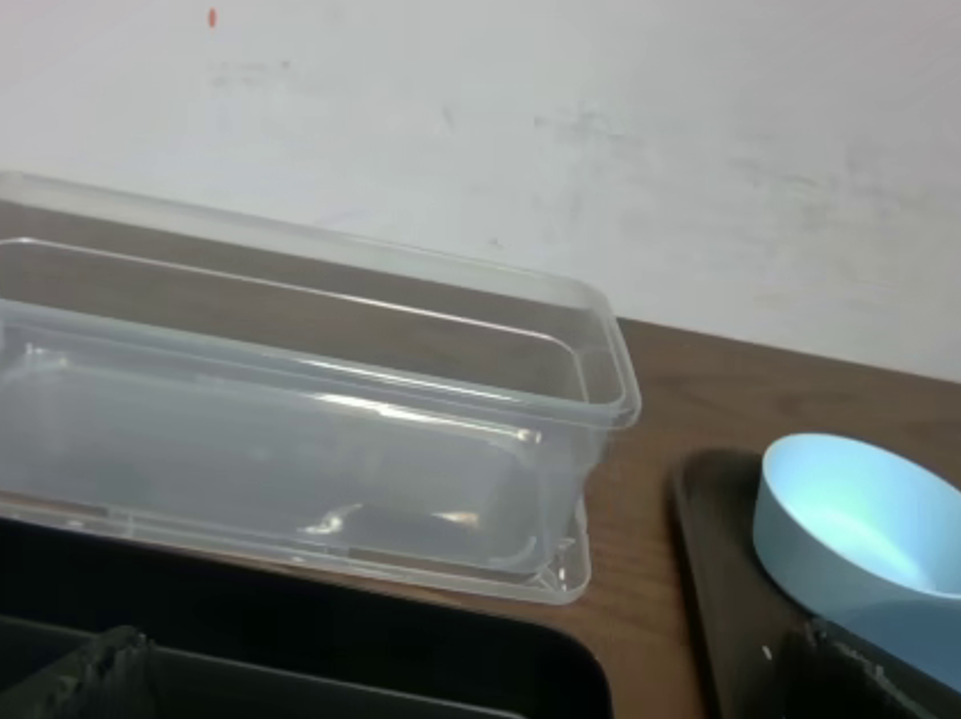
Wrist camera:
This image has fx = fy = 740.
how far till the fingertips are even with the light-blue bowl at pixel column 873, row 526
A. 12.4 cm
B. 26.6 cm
B. 26.6 cm
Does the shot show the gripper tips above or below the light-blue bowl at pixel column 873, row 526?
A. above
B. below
B. below
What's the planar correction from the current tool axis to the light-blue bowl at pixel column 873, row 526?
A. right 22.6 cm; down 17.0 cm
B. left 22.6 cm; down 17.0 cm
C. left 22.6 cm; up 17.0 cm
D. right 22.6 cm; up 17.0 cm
A. right 22.6 cm; down 17.0 cm
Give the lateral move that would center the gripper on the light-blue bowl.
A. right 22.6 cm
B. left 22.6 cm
A. right 22.6 cm
